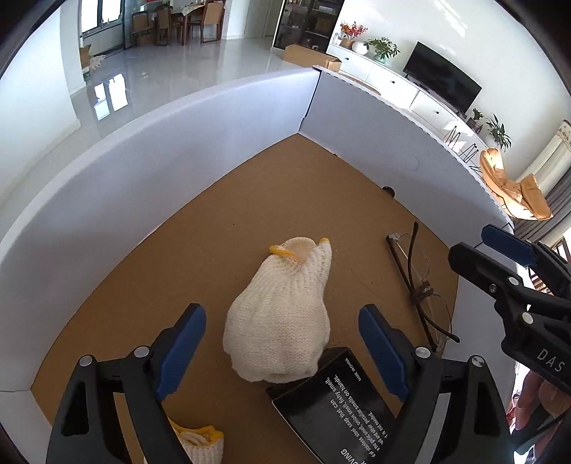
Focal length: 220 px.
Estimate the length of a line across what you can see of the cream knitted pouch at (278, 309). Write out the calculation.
Physical size ≈ 5.3 cm
Opposite edges: (229, 308), (326, 311)
Size in the image = √((326 - 229)² + (311 - 308)²) = 97 px
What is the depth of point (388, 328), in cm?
8.3
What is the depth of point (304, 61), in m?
1.82
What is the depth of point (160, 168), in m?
0.13
